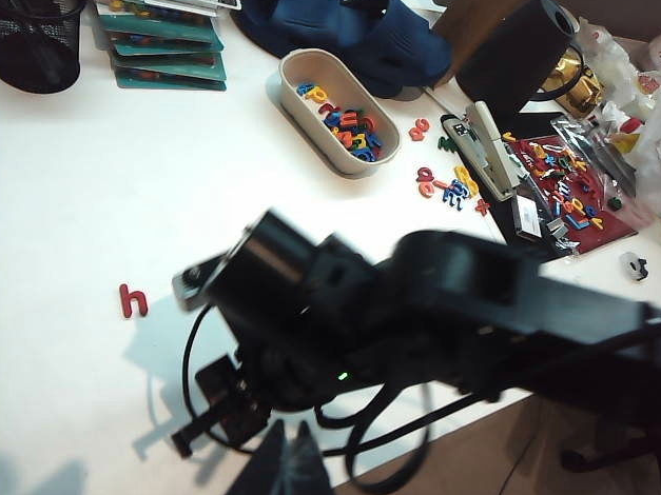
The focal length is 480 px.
Prompt: farther from camera: the spot at pixel (x=66, y=458) or the spot at pixel (x=567, y=152)? Use a full sentence.
Response: Of the spot at pixel (x=66, y=458) and the spot at pixel (x=567, y=152), the camera is farther from the spot at pixel (x=567, y=152).

Prompt: camera to the spot at pixel (x=160, y=126) distance pls
Use a full sentence.
Response: Measured from the camera, the spot at pixel (x=160, y=126) is 55.0 cm away.

Prompt: how far away is the spot at pixel (x=640, y=402) from the camera in this shot
Use a full sentence.
Response: Along the camera's viewing axis, the spot at pixel (x=640, y=402) is 19.2 cm out.

Prompt: how far is the spot at pixel (x=66, y=458) from the spot at pixel (x=160, y=126) in real life
Use a full sentence.
Response: The straight-line distance between the spot at pixel (x=160, y=126) and the spot at pixel (x=66, y=458) is 34.9 cm.

Prompt: Can you tell me whether the spot at pixel (x=292, y=150) or the spot at pixel (x=244, y=448) is closer to the camera? Use a full sentence.
Response: Looking at the spot at pixel (x=292, y=150) and the spot at pixel (x=244, y=448), what sits nearer the lens is the spot at pixel (x=244, y=448).

Prompt: What's the camera depth reading for the spot at pixel (x=479, y=371)? Use a full sentence.
Response: The distance from the camera to the spot at pixel (x=479, y=371) comes out to 20.3 cm.

Prompt: What's the straight distance from the spot at pixel (x=567, y=152) over to the spot at pixel (x=640, y=402)? Use a full sentence.
Response: The direct distance between the spot at pixel (x=567, y=152) and the spot at pixel (x=640, y=402) works out to 81.6 cm.

